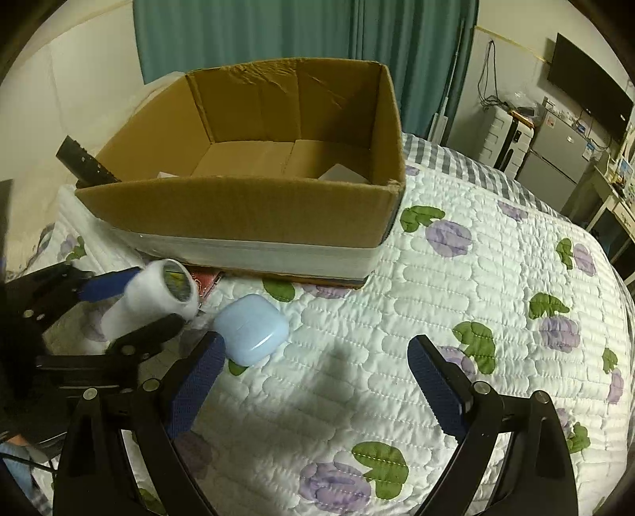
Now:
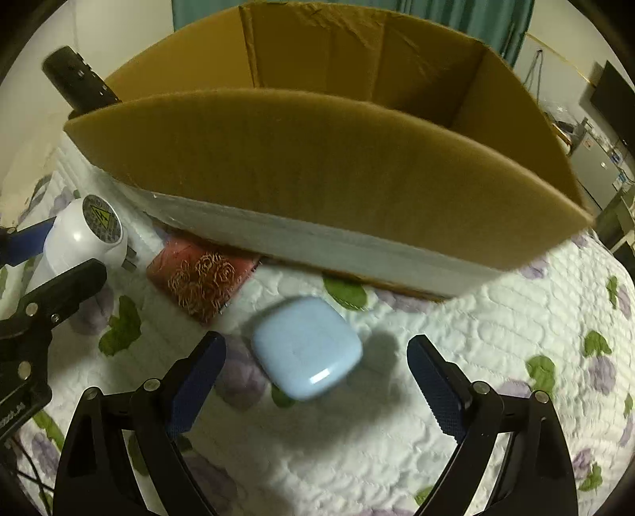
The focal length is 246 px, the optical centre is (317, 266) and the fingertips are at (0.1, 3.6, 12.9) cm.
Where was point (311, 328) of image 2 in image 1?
[251, 316]
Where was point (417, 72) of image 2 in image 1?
[331, 103]
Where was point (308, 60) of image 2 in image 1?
[245, 110]
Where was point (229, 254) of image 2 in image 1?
[197, 272]
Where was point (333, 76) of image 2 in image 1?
[267, 119]
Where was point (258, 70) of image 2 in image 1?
[209, 125]
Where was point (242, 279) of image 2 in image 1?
[207, 290]
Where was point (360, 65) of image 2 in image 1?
[285, 107]
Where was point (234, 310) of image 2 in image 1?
[204, 313]
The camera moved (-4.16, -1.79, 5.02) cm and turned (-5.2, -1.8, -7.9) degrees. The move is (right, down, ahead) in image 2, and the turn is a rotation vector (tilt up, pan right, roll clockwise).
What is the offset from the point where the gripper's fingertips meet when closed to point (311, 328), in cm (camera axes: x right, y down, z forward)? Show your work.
In image 1: (251, 316)
Lens distortion: small
With the camera's turn undone = (251, 316) rotated by (5.2, 1.8, 7.9) degrees = (255, 284)
Parallax in x = 255 − 311 = -56 px
Pixels from centre = 255 − 317 = -62 px
Depth = (focal length × move right − pixels from centre × move ahead) / parallax = (246 × (-4.16) − (-62) × 5.02) / (-56) = (-1023.36 − (-311.24)) / (-56) = -712.12 / (-56) = 12.7 cm
Right of the camera = (x − centre x) × depth / focal length = (311 − 317) × 12.7 / 246 = -0.3 cm
Down from the camera = (y − centre y) × depth / focal length = (328 − 266) × 12.7 / 246 = 3.2 cm
From the fingertips = (right, down, depth) − fingertips = (-0.3, 3.2, 12.7) − (0.1, 3.6, 12.9) = (-0.4, -0.4, -0.2) cm
Would closing now pinch that exact spot? yes
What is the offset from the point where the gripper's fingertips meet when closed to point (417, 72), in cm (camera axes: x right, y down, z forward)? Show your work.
In image 1: (331, 103)
Lens distortion: too large to triangulate
Estimated depth ≈ 15.0 cm
Right of the camera ≈ 8.8 cm
Down from the camera ≈ -17.0 cm
From the fingertips = (right, down, depth) − fingertips = (8.8, -17.0, 15.0) − (0.1, 3.6, 12.9) = (8.7, -20.6, 2.1) cm
Would closing now pinch that exact spot? no
